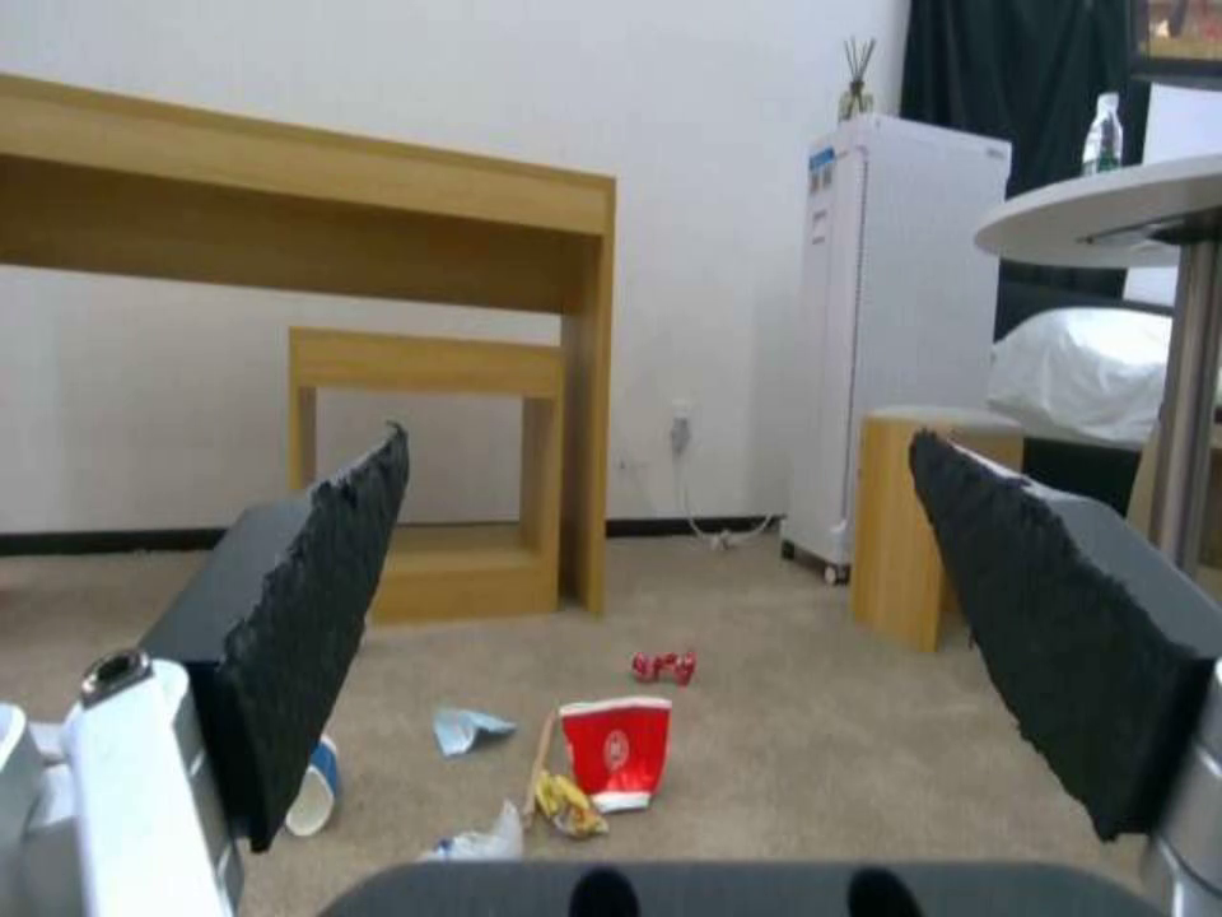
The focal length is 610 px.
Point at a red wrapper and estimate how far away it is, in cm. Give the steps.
Pixel: (618, 736)
Edge pixels: (570, 760), (666, 749)
Size in the image = sqrt((666 - 570)^2 + (760 - 749)^2) = 97 px
Real size ≈ 13.8 cm
Distance = focal length * real size / size in the image = 610 * 13.8 / 97 = 86.8 cm
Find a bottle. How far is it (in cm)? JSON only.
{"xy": [1105, 138], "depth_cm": 117.0}
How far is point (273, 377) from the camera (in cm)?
179.0
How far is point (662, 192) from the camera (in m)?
2.159
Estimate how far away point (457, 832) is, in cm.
77.7
